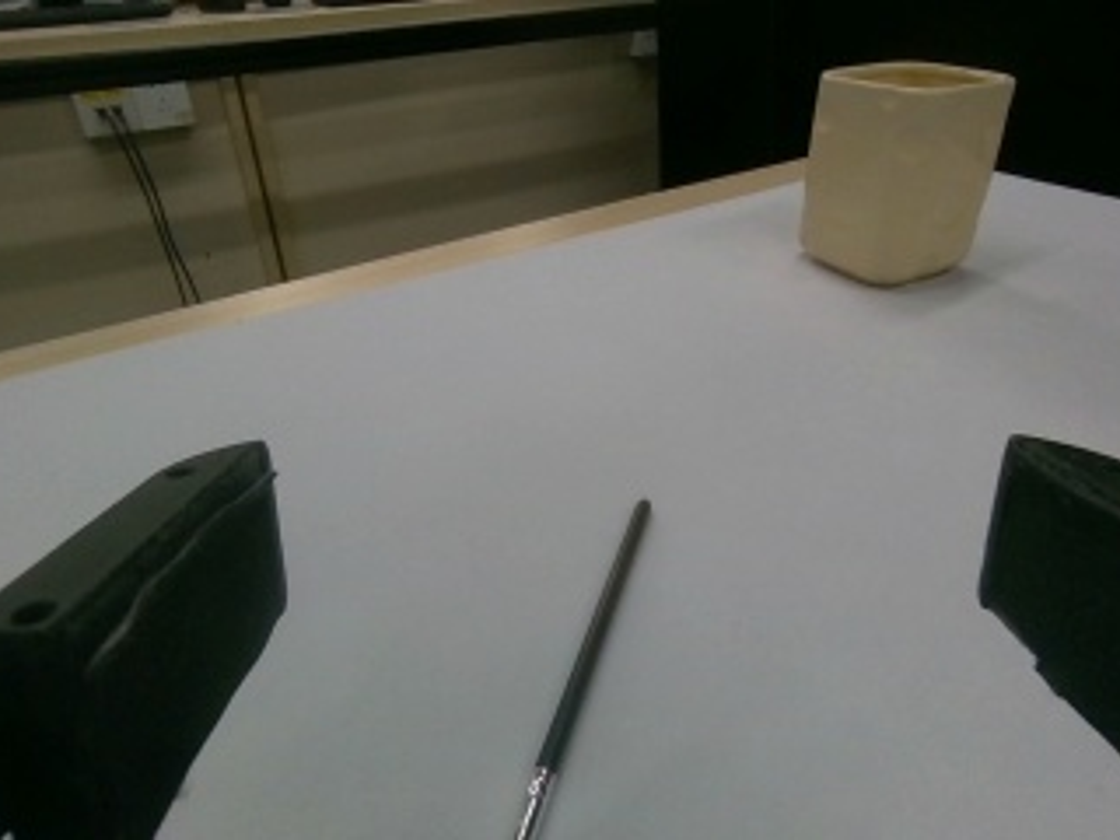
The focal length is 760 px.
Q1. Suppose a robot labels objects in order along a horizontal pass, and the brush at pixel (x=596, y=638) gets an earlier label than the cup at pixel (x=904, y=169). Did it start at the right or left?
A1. left

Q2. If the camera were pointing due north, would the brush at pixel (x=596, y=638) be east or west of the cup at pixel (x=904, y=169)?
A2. west

